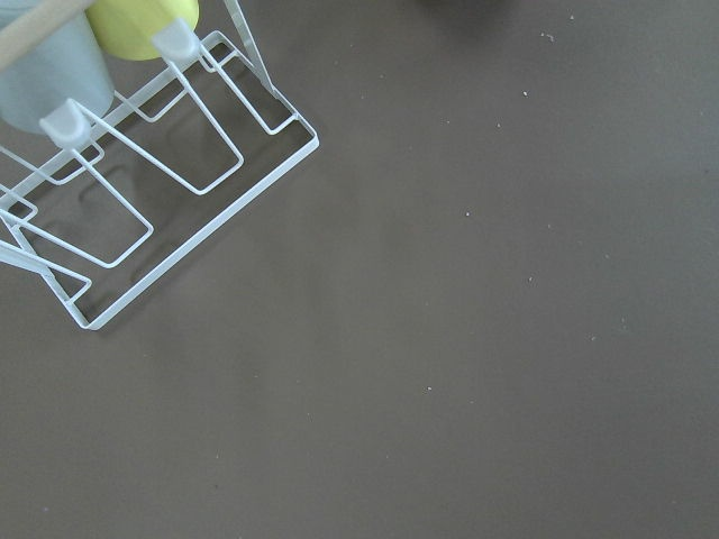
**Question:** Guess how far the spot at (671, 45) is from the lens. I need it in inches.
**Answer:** Estimated at 16.3 in.

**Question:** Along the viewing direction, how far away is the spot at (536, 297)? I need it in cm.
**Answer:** 37.9 cm, roughly.

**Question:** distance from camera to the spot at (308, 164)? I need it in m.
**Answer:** Close to 0.411 m.

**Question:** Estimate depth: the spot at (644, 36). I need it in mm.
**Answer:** The spot at (644, 36) sits about 418 mm away.

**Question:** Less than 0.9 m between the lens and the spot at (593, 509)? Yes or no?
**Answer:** Yes

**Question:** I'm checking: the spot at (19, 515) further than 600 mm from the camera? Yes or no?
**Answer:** No

